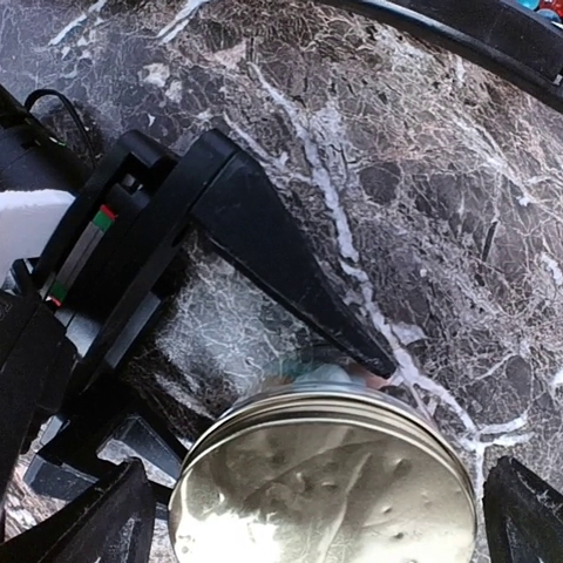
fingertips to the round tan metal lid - 9 mm
